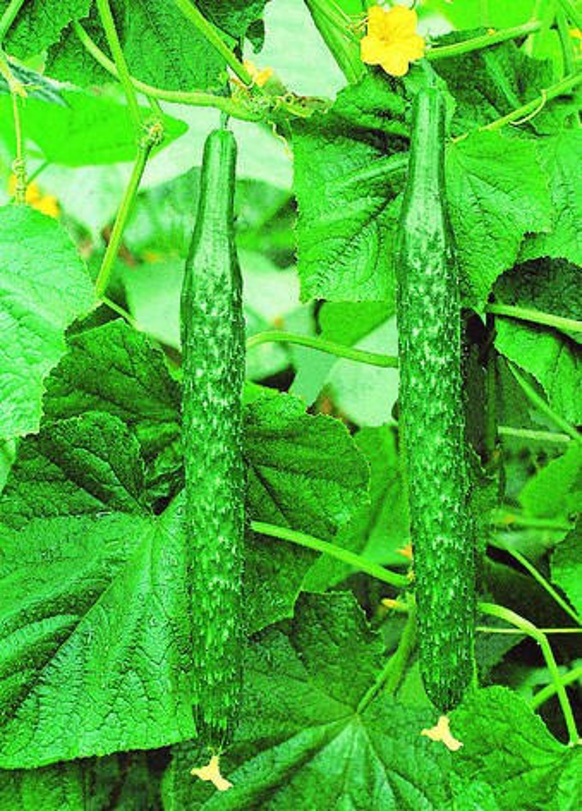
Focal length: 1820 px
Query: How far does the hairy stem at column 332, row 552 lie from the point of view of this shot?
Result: 101.4 cm
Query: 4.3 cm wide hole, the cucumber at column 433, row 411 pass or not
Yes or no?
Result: yes
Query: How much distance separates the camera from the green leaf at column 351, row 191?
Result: 100.5 cm
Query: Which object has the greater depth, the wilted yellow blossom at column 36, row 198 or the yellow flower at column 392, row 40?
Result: the wilted yellow blossom
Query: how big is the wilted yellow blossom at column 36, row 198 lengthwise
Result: 4.1 cm
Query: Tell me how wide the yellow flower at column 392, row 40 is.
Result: 3.5 cm
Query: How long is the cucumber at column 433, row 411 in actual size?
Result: 30.9 cm
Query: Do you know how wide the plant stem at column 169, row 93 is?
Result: 0.6 cm
